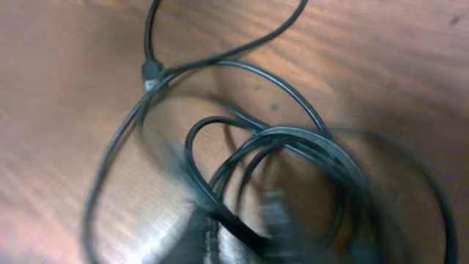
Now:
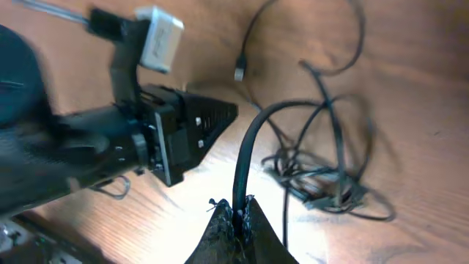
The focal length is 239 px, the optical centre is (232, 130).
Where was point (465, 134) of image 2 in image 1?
out of view
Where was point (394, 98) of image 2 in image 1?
out of view
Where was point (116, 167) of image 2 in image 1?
moved
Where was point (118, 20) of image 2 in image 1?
moved
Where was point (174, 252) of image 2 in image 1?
out of view
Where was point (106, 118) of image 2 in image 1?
moved
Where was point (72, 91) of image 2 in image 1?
out of view
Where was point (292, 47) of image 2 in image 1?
[351, 73]
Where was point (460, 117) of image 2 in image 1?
out of view
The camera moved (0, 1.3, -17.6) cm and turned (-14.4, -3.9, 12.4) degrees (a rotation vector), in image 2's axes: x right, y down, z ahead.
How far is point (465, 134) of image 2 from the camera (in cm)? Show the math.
In image 1: out of view, so can't triangulate
Estimated depth ≈ 26.4 cm
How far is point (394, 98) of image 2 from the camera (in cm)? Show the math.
In image 1: out of view, so can't triangulate
Estimated depth ≈ 28.6 cm
